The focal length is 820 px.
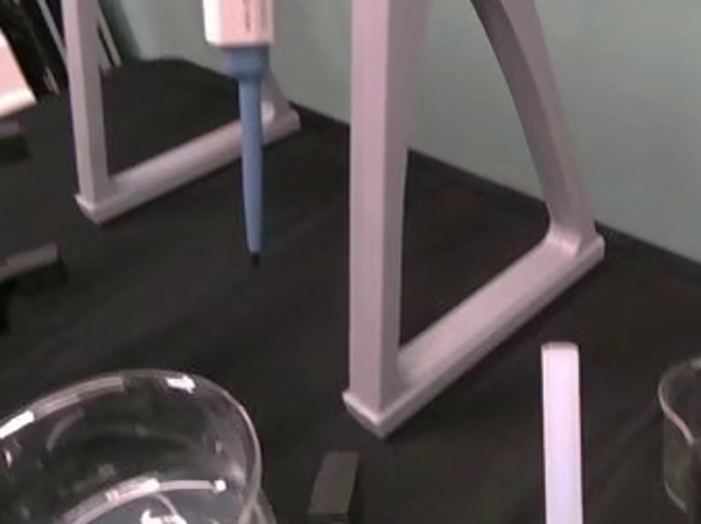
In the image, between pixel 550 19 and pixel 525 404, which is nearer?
pixel 525 404

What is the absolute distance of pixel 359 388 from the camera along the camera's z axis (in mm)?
377

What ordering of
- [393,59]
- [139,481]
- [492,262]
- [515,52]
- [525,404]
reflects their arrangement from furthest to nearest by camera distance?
[492,262] > [525,404] > [515,52] > [393,59] > [139,481]

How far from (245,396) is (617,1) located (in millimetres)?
490

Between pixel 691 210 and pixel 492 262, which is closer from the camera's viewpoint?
pixel 492 262

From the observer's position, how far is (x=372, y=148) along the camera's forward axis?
0.316m

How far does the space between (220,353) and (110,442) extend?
0.177 meters

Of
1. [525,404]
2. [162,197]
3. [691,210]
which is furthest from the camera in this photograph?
[691,210]

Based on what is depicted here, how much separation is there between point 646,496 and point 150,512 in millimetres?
188

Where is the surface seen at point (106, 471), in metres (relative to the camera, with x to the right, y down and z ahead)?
(-0.074, 0.064, 0.272)

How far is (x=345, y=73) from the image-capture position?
1.079m

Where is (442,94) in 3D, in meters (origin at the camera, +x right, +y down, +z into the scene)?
(0.108, -0.197, 0.944)

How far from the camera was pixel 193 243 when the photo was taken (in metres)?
0.530

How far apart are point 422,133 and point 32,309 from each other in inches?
23.83

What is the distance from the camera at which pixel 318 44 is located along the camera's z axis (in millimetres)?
1096

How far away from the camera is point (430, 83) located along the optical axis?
3.124ft

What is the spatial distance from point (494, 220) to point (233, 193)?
0.604 ft

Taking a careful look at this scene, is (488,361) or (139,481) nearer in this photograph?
(139,481)

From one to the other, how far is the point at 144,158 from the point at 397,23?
0.393 m

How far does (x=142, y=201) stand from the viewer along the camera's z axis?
581 mm

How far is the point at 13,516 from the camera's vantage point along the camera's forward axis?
262 millimetres

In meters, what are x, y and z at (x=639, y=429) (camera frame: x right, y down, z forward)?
(0.126, 0.074, 0.350)

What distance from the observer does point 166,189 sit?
1.922 ft
